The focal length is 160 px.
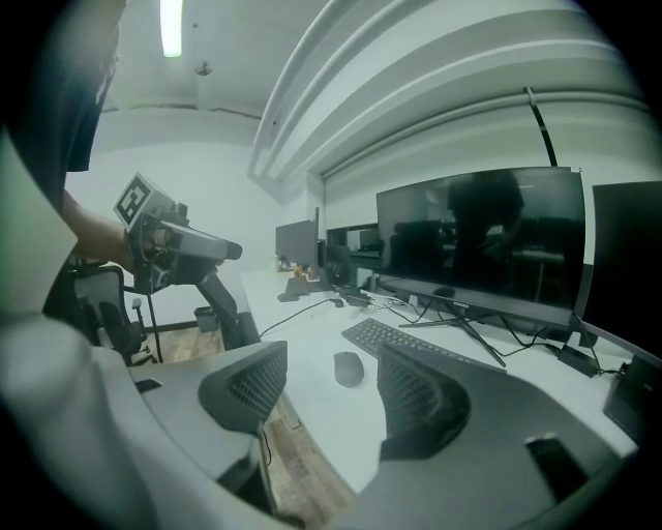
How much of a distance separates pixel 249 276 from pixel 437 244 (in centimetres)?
142.1

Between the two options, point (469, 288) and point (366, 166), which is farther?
point (366, 166)

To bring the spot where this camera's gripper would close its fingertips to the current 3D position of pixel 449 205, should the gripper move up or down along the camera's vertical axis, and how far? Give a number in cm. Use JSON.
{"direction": "up", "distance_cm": 21.9}

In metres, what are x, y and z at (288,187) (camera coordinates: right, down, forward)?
(-0.597, -1.050, 1.942)

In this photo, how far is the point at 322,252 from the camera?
91.6cm

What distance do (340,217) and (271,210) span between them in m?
1.21

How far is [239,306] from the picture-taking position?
1946 millimetres

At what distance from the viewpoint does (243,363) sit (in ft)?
0.21

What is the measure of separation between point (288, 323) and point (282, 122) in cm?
261.2

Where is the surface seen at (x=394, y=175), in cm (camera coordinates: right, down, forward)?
(42.2, -61.2, 93.4)

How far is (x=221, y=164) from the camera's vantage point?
1.65 m

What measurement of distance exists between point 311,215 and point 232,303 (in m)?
1.12

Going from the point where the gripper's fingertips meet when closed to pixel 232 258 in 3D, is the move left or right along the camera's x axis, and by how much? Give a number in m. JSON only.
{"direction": "left", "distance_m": 0.143}

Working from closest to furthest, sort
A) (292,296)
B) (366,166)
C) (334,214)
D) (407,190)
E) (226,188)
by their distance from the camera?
(407,190) < (292,296) < (366,166) < (334,214) < (226,188)

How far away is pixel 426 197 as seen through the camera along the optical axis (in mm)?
405

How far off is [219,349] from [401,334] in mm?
1757

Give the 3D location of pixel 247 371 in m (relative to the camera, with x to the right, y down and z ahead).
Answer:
(-0.041, 0.051, 0.062)

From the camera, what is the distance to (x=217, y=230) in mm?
1737

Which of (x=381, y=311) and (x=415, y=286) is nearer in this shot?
(x=415, y=286)

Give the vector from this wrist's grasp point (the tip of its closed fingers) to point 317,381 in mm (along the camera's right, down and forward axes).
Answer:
(-25, 190, 178)

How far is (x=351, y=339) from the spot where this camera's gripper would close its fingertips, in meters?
0.35

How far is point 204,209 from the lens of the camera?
1.61 m

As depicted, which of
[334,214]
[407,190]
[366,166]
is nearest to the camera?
[407,190]

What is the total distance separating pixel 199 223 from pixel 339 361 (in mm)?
2261

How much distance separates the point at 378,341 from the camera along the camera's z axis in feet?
1.29

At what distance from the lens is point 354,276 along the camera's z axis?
57.92 inches

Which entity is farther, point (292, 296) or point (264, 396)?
point (292, 296)
